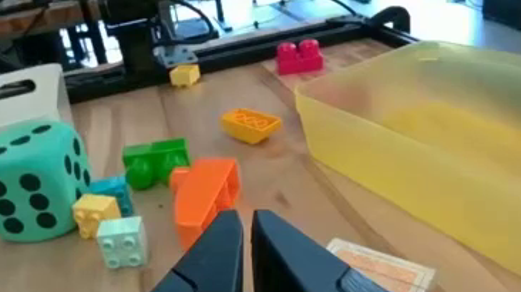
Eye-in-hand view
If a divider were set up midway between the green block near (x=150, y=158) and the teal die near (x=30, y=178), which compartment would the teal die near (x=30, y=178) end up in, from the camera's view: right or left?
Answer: left
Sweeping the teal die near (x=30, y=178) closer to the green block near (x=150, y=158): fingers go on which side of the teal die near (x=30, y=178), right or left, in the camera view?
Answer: left
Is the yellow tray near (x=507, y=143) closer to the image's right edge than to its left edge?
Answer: yes
